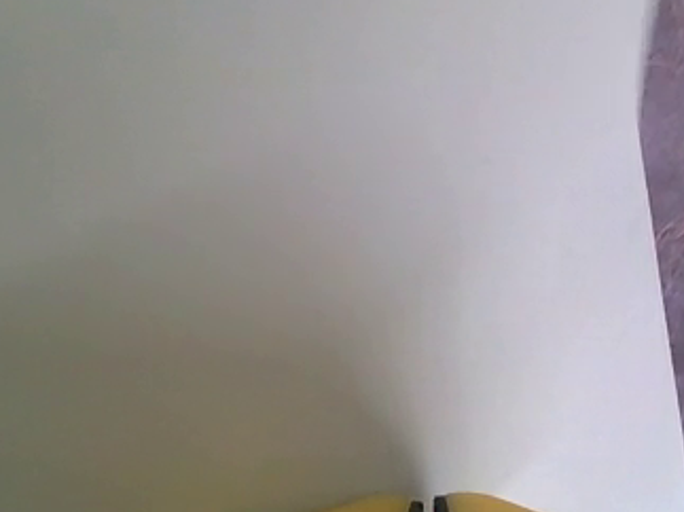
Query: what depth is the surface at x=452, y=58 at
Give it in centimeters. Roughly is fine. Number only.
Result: 8
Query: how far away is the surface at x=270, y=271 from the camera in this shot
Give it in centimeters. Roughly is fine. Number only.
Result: 8
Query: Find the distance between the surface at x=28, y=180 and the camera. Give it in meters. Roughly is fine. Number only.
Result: 0.07
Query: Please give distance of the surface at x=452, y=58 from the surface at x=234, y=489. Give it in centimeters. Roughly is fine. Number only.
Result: 5
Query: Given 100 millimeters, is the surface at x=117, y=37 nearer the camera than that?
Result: yep
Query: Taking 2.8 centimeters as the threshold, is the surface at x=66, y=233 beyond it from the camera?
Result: yep
